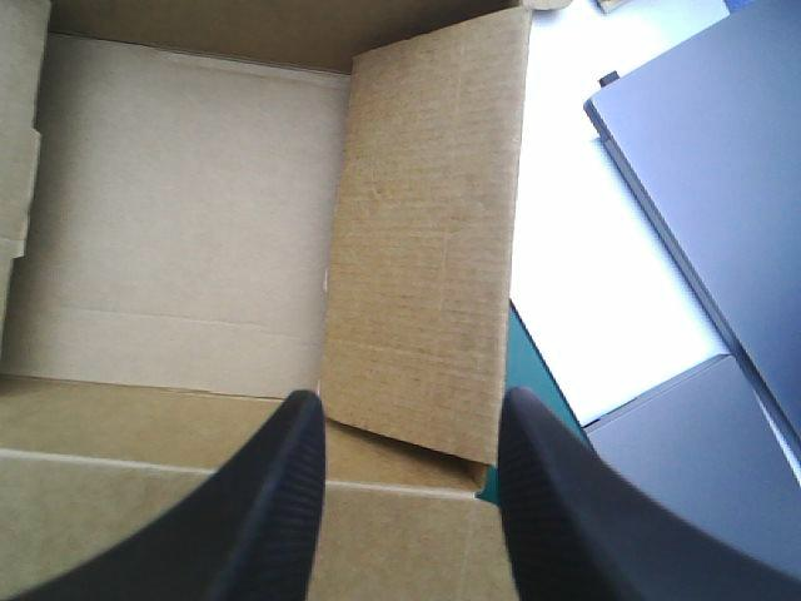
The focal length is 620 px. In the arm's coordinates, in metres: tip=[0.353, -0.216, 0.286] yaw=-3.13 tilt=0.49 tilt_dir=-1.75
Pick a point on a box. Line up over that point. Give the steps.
Box: at (182, 294)
Going straight down, the gripper lands at: (358, 375)
Offset right in the picture ≈ -0.093 m
Offset up in the picture ≈ 0.041 m
Picture right, in the arm's axes = (cos(yaw), sin(yaw)) = (cos(-3.13), sin(-3.13)) = (-1.000, -0.012)
Picture up, in the arm's axes = (-sin(yaw), cos(yaw)) = (0.012, -1.000)
Move = offset right × picture right + offset up × picture up = -0.093 × (-1.000, -0.012) + 0.041 × (0.012, -1.000) = (0.093, -0.040) m
Goal = tip + move = (0.353, -0.216) + (0.093, -0.040) = (0.446, -0.256) m
Distance to move = √(0.093² + (-0.040)²) = 0.101 m
Lined up to begin with (within 0.02 m)? 0.101 ≥ 0.02, so no
